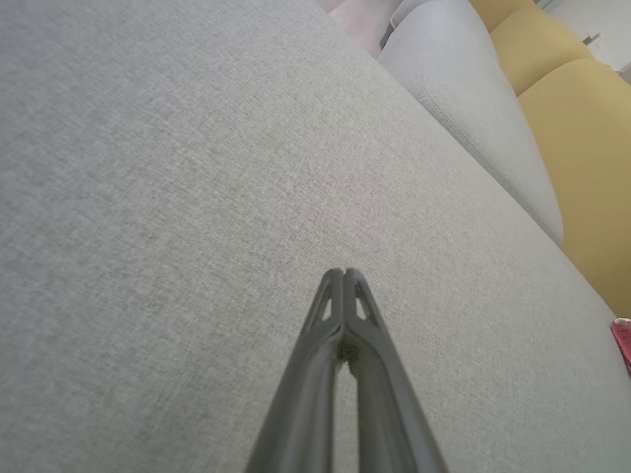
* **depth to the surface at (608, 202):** 76 cm
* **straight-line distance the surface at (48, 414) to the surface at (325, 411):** 10 cm
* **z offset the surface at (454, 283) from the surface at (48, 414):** 13 cm
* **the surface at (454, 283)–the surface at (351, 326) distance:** 18 cm
